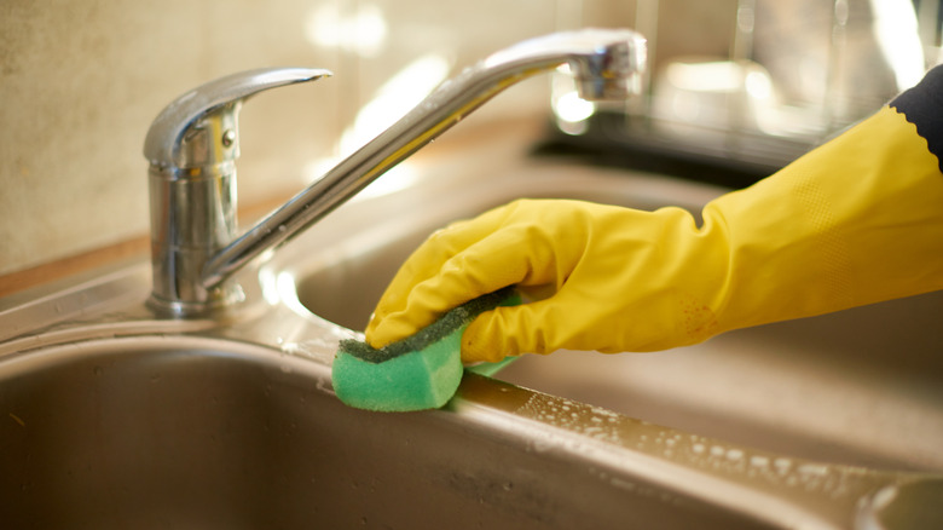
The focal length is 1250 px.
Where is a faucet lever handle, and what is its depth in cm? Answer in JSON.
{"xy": [212, 107], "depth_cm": 59.9}
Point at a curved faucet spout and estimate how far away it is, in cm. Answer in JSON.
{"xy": [441, 113], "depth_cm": 55.1}
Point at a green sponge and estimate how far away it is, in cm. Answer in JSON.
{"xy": [411, 363], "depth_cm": 54.0}
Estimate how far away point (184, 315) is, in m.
0.65
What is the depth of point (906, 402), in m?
0.81
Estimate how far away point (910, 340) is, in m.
0.80
